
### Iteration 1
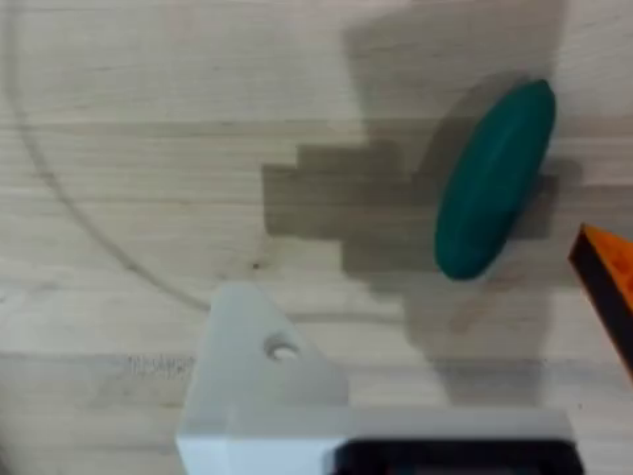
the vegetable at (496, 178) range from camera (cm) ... 18
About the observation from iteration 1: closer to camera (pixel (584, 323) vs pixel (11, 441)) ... pixel (584, 323)
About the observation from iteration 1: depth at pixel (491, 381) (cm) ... 25

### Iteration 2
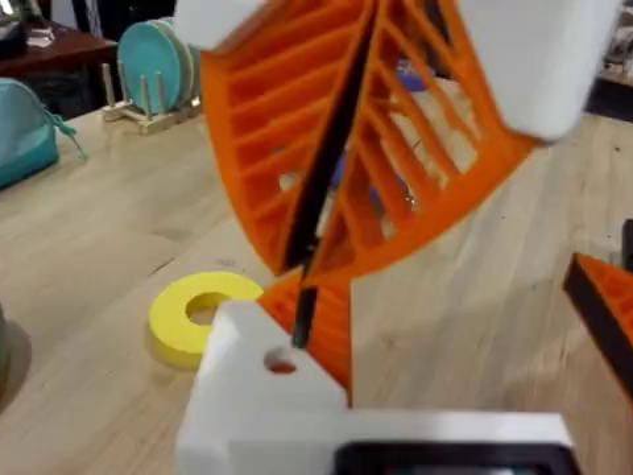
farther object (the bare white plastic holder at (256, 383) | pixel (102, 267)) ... pixel (102, 267)
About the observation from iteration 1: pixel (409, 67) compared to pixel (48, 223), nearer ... pixel (409, 67)
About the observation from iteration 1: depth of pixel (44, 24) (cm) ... 21
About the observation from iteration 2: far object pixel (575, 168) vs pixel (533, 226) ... pixel (575, 168)
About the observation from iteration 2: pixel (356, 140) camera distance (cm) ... 12
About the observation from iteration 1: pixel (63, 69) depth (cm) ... 22
